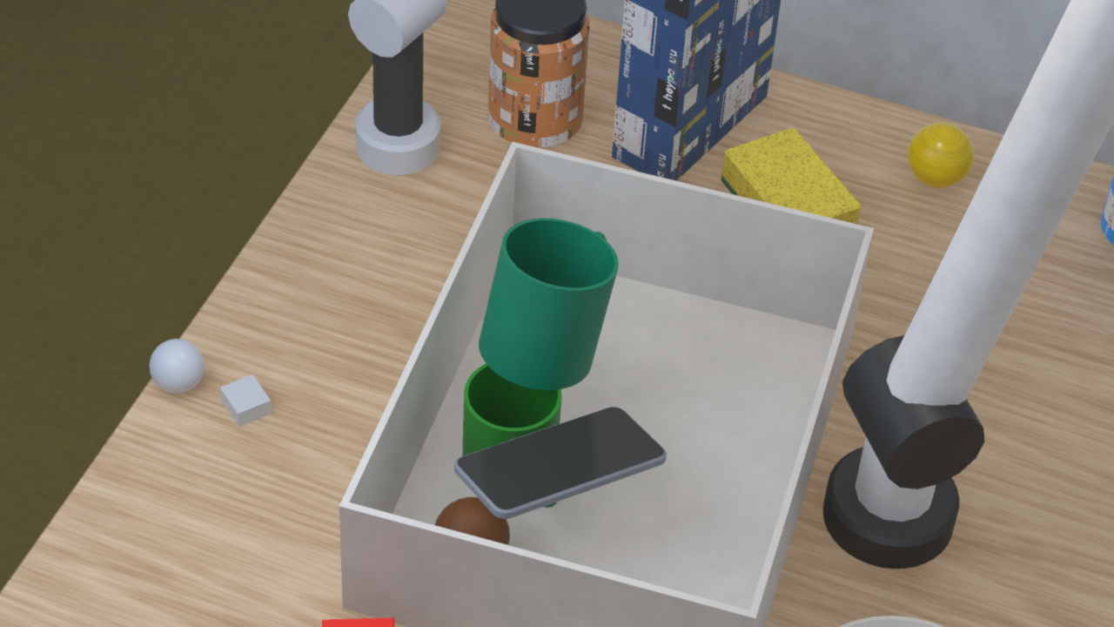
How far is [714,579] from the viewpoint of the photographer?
177.5cm

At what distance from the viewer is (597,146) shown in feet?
6.904

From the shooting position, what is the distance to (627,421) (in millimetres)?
1775

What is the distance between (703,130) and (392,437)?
0.483 m

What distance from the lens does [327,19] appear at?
133.85 inches

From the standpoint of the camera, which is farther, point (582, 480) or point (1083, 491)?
point (1083, 491)

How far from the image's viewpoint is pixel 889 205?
207.0cm

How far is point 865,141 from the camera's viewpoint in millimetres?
2125

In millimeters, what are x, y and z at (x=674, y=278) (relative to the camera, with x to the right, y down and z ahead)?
(98, -29, 1972)

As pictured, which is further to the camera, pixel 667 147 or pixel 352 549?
pixel 667 147

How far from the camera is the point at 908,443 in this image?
1.688 metres

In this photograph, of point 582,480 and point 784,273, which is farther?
point 784,273

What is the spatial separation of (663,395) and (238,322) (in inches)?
13.86

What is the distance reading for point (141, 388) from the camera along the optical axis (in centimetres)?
290.1

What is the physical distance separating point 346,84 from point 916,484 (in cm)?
172.8

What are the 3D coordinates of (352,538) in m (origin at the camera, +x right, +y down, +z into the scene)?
(-0.145, 0.159, 1.681)

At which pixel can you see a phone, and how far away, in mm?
(559, 461), 1728 mm

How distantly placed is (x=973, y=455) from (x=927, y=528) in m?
0.082

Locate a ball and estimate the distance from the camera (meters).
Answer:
(177, 366), 1.852 meters
